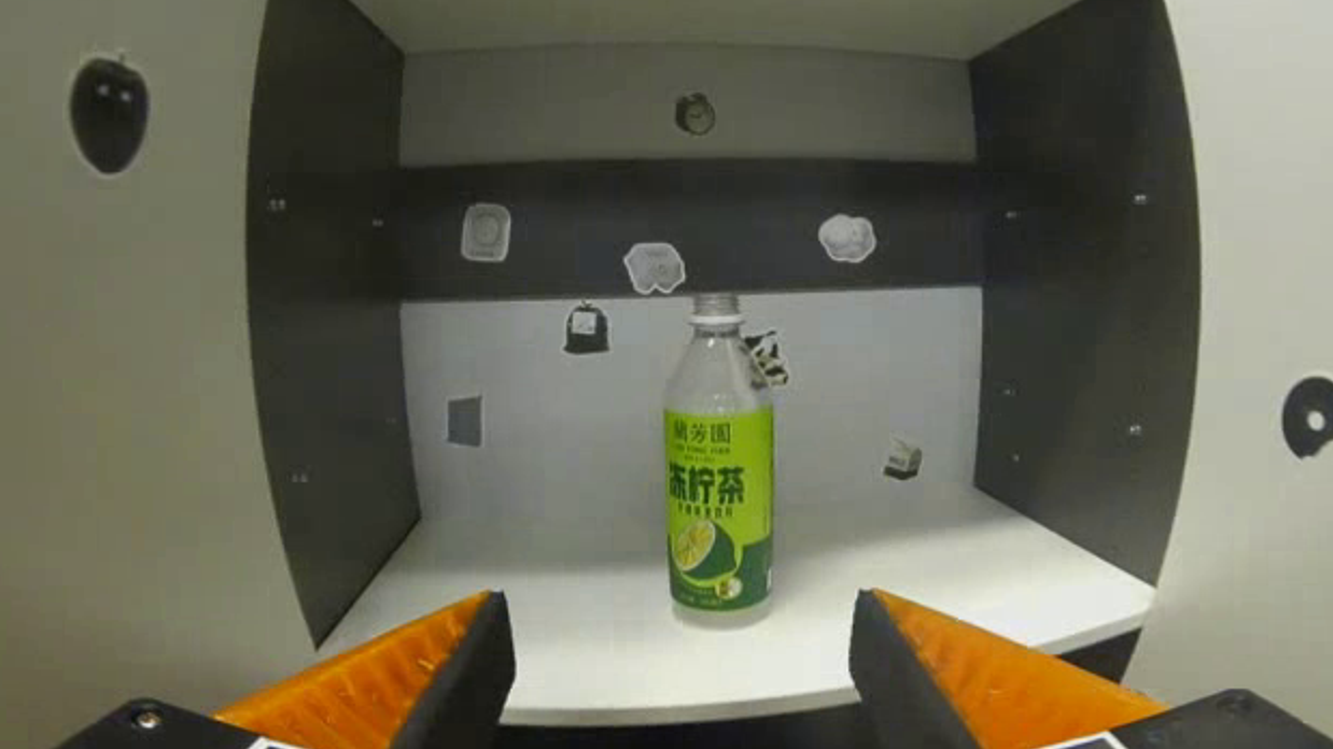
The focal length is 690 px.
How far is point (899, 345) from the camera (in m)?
0.55
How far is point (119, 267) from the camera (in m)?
0.16
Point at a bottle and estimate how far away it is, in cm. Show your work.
Location: (716, 397)
Endpoints: (666, 459), (772, 459)
Apparent size = 772 − 666 = 106 px
Real size ≈ 5.5 cm
Distance = focal length × real size / apparent size = 690 × 5.5 / 106 = 35.8 cm
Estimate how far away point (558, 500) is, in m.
0.53
